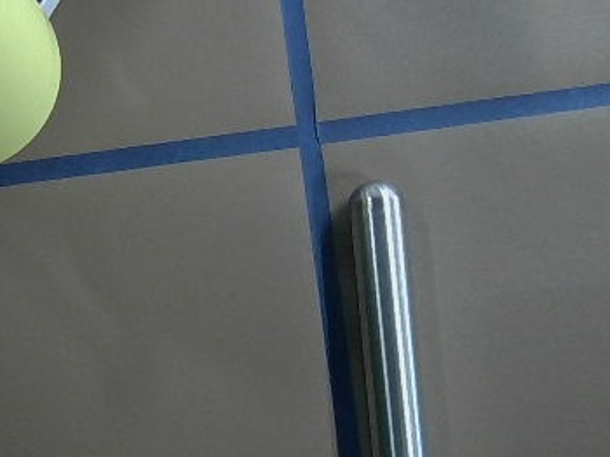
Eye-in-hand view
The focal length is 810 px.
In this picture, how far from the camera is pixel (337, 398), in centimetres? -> approximately 35.8 centimetres
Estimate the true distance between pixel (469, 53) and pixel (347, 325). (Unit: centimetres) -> approximately 13.1 centimetres
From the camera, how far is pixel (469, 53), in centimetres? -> approximately 36.2 centimetres
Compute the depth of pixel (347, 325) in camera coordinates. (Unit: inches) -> approximately 14.1 inches
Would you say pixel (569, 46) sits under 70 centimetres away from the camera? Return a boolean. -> true
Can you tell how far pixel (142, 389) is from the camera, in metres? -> approximately 0.352 metres
